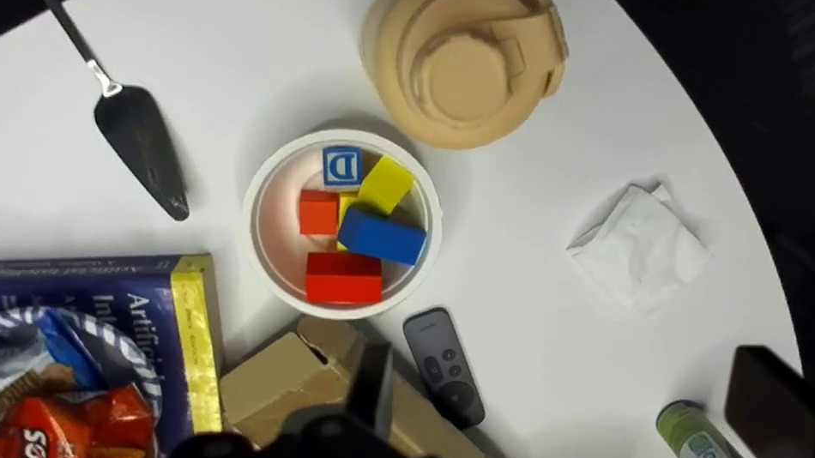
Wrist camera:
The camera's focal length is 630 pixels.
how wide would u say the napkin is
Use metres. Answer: ~0.110 m
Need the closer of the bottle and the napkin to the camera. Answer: the bottle
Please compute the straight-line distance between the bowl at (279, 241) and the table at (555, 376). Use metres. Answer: ~0.317 m
